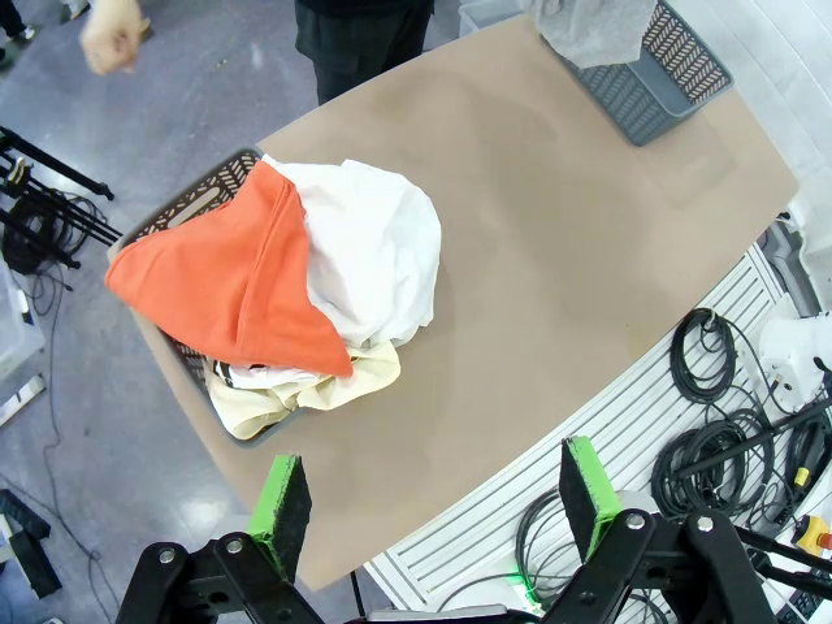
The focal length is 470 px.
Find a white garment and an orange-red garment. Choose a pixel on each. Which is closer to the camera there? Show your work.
White garment: at (373, 230), depth: about 49.7 cm
Orange-red garment: at (217, 278), depth: about 44.4 cm
Compare the depths: 44.4 < 49.7
Closer: orange-red garment
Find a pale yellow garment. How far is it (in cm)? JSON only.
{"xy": [247, 410], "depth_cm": 46.7}
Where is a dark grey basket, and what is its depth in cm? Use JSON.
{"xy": [651, 94], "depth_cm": 58.9}
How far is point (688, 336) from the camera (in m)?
0.806
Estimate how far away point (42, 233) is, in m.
1.457
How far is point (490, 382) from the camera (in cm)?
63.1
